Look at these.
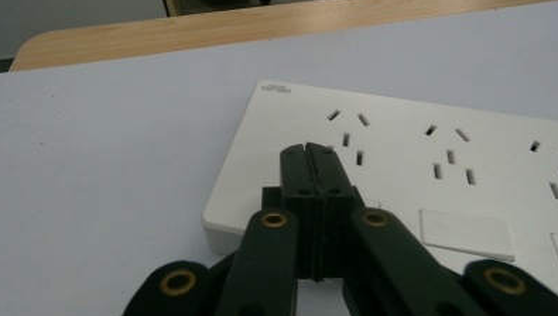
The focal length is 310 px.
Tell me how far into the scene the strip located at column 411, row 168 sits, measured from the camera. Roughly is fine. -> 13 cm
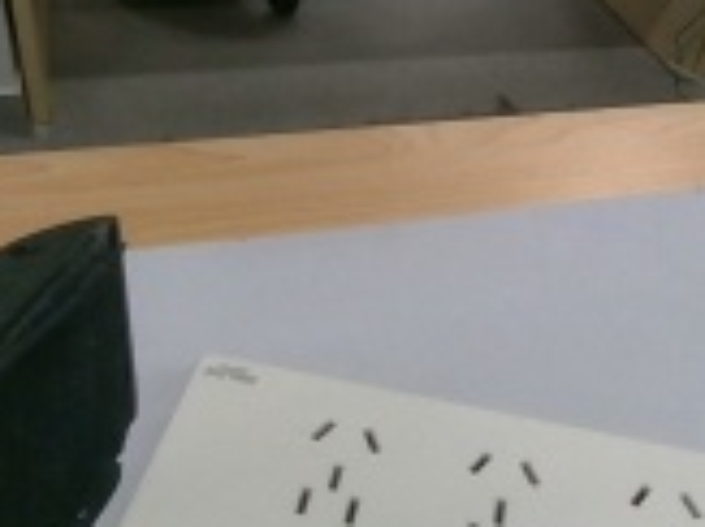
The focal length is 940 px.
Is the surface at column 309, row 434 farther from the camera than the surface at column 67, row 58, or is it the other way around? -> the surface at column 67, row 58
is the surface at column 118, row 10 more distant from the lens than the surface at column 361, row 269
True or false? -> true
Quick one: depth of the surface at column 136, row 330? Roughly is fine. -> 32 cm
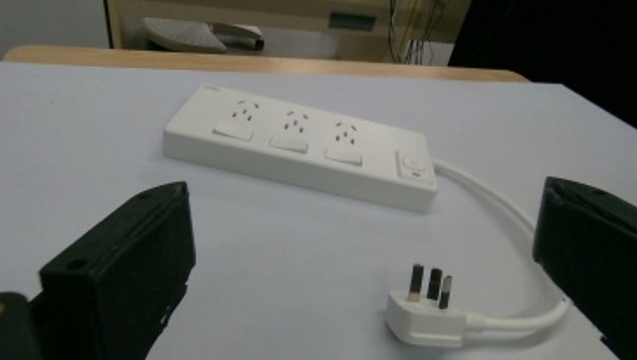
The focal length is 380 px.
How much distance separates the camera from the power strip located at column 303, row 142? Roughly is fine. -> 30 cm
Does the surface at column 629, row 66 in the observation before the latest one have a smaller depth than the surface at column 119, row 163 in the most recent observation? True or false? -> false
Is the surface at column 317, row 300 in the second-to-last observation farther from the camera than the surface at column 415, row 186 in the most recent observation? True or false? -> true
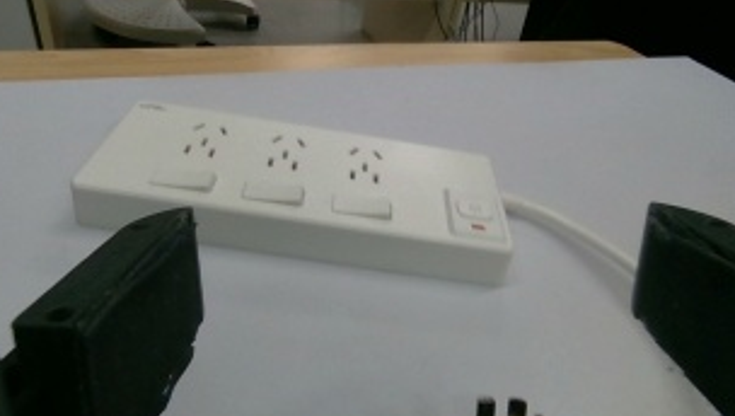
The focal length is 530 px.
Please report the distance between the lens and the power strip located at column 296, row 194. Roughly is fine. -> 26 cm
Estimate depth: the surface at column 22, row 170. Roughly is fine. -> 28 cm
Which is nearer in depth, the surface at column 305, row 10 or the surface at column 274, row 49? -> the surface at column 274, row 49
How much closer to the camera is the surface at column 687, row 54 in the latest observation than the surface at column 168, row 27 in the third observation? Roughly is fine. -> 57 cm
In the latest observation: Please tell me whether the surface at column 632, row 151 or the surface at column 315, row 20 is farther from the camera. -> the surface at column 315, row 20
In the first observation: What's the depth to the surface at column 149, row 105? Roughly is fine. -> 18 cm
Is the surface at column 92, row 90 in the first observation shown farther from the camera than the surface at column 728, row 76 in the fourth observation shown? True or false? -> false
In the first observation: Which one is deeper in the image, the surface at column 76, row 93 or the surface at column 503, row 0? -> the surface at column 503, row 0
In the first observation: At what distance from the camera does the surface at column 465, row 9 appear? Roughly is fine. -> 31 cm
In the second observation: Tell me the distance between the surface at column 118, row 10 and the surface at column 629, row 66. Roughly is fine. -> 98 cm
